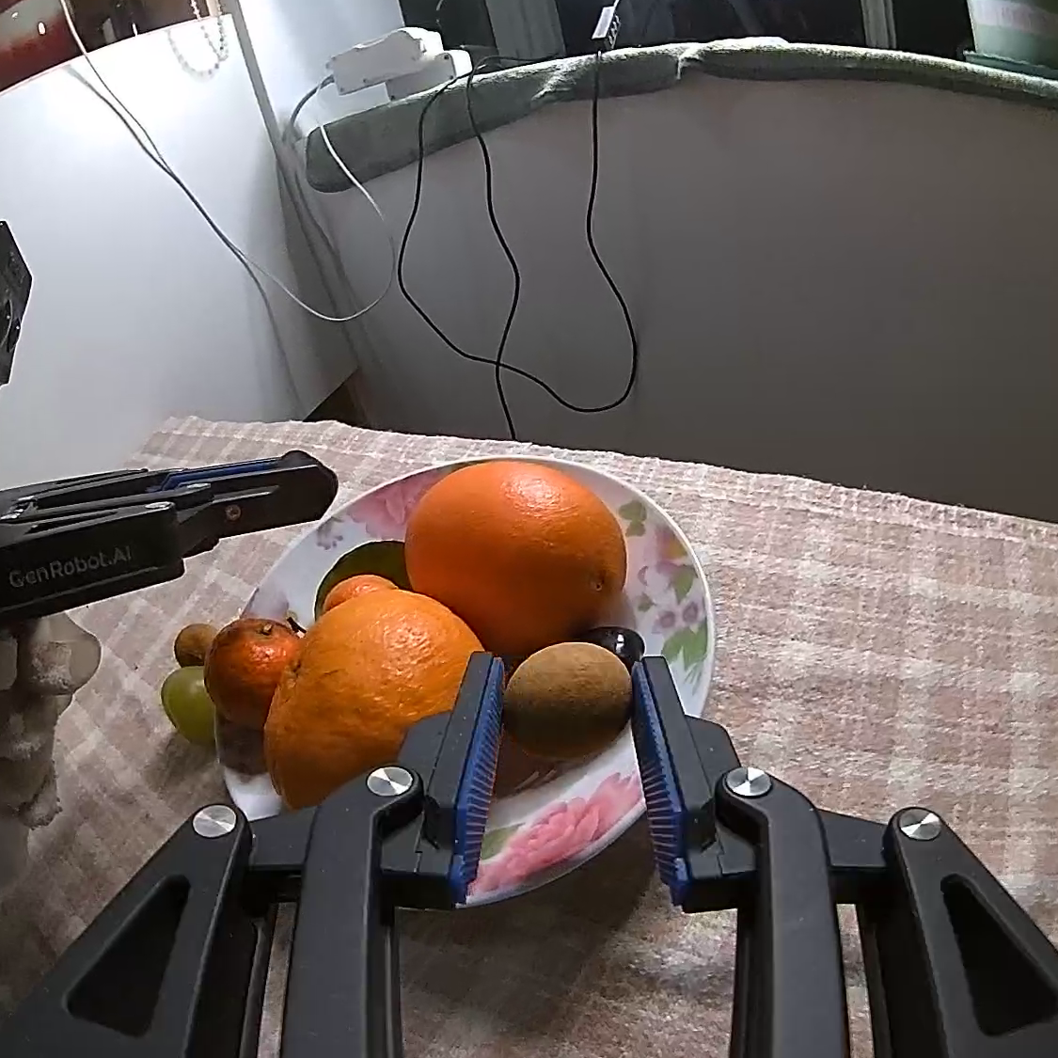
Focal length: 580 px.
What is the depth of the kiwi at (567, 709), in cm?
12.1
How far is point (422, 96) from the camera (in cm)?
42.4
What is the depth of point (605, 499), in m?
0.217
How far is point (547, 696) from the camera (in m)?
0.112
